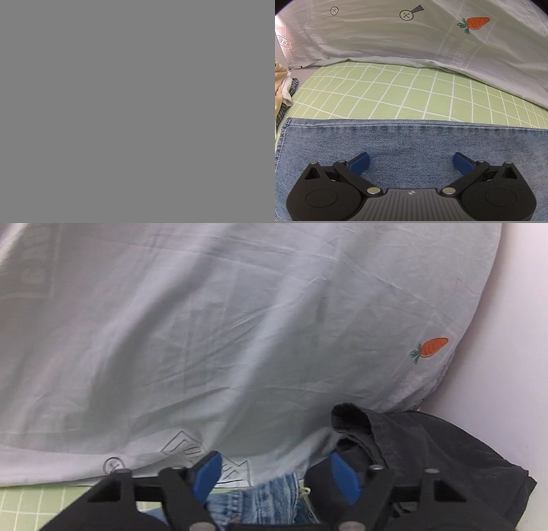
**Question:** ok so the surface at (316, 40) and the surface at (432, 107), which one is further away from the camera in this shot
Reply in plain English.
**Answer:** Probably the surface at (316, 40).

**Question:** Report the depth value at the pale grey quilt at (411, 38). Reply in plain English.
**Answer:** I'd estimate 23.2 centimeters.

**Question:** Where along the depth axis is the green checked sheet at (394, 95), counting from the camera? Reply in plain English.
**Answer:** Its depth is about 21.0 centimeters.

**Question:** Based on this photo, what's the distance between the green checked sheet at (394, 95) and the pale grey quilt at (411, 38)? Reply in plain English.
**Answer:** Straight line: 14.1 centimeters.

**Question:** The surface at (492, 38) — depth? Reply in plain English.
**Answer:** The depth is 17.9 centimeters.

